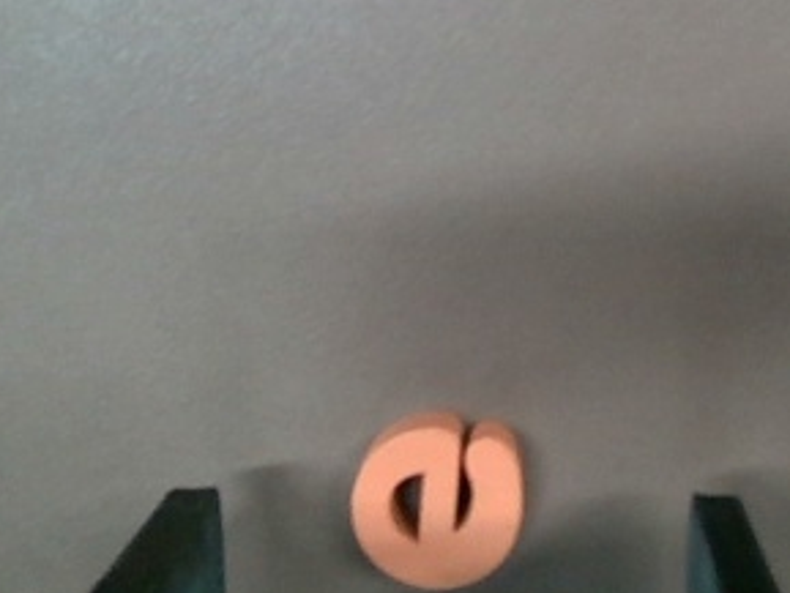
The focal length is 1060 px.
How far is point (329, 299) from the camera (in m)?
0.165
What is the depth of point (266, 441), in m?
0.166
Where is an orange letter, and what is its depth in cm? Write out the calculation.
Position in the image: (438, 501)
Edge pixels: (351, 501), (526, 501)
Apparent size = 526 − 351 = 175 px
Real size ≈ 2.7 cm
Depth = focal length × real size / apparent size = 1060 × 2.7 / 175 = 16.4 cm
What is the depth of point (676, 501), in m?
0.167
